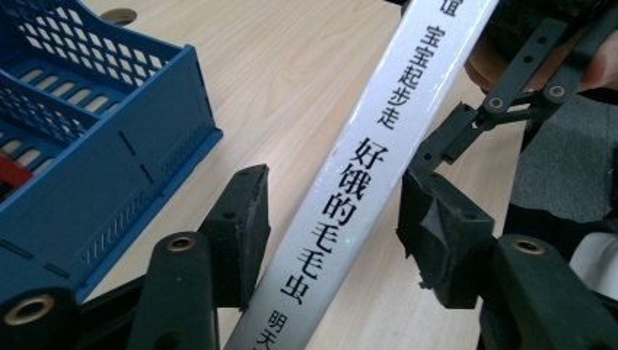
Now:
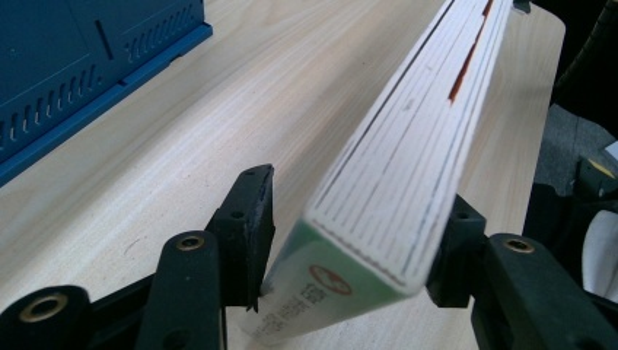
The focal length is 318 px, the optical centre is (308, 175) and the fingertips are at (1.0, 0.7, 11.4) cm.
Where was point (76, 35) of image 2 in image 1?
[129, 179]
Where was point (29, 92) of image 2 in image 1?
[104, 225]
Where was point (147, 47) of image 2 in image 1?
[176, 163]
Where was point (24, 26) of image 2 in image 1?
[99, 189]
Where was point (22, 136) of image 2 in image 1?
[101, 253]
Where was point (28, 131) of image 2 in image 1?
[105, 249]
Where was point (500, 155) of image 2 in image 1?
[478, 190]
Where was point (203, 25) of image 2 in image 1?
[215, 130]
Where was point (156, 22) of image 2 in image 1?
[180, 145]
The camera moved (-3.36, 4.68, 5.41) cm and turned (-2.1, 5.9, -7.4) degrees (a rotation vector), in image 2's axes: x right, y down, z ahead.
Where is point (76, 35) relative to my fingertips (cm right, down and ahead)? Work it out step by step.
In image 1: (129, 179)
Lens distortion: small
Without the rotation = (129, 179) rotated by (2.1, -5.9, 7.4) degrees = (85, 140)
Shift in y = 140 - 35 = 105 px
Pixels from centre = 140 - 175 = -35 px
Depth = (focal length * move down - pixels from centre * move ahead) / shift = (318 * 4.68 - (-35) * 5.41) / 105 = (1488.24 - (-189.35)) / 105 = 1677.59 / 105 = 16.0 cm
Right of the camera = (x - centre x) * depth / focal length = (76 - 308) * 16.0 / 318 = -11.7 cm
Down from the camera = (y - centre y) * depth / focal length = (35 - 175) * 16.0 / 318 = -7.0 cm
Offset = (right, down, depth) - fingertips = (-11.7, -7.0, 16.0) - (1.0, 0.7, 11.4) = (-12.7, -7.7, 4.6) cm
Between the fingers? no
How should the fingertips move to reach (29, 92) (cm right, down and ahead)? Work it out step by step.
In image 1: (104, 225)
Lens distortion: small
Without the rotation = (104, 225) rotated by (2.1, -5.9, 7.4) degrees = (51, 186)
Shift in y = 186 - 92 = 94 px
Pixels from centre = 186 - 175 = 11 px
Depth = (focal length * move down - pixels from centre * move ahead) / shift = (318 * 4.68 - 11 * 5.41) / 94 = (1488.24 - 59.51) / 94 = 1428.73 / 94 = 15.2 cm
Right of the camera: about -13.5 cm
Down from the camera: about -4.0 cm
Offset = (right, down, depth) - fingertips = (-13.5, -4.0, 15.2) - (1.0, 0.7, 11.4) = (-14.5, -4.7, 3.8) cm
Between the fingers? no
